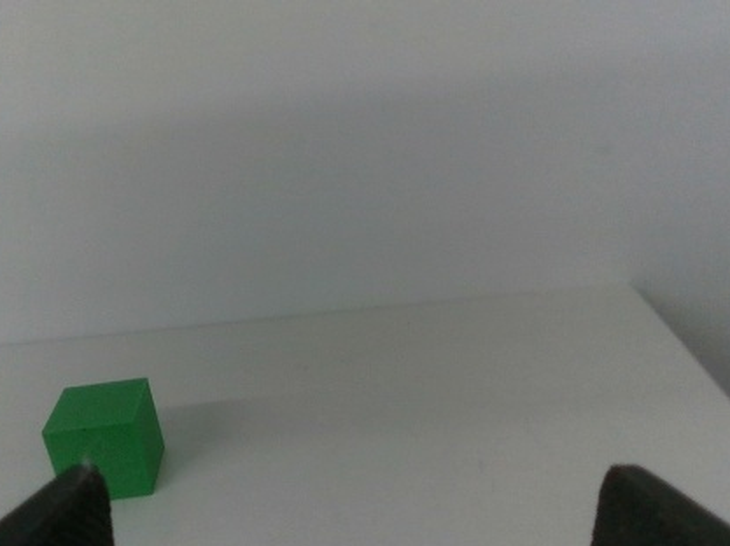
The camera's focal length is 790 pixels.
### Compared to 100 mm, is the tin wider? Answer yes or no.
I can't see the tin here.

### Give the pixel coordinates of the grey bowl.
I'd need a view that shows the grey bowl, and this one doesn't.

### Point to a green cube.
(104, 440)

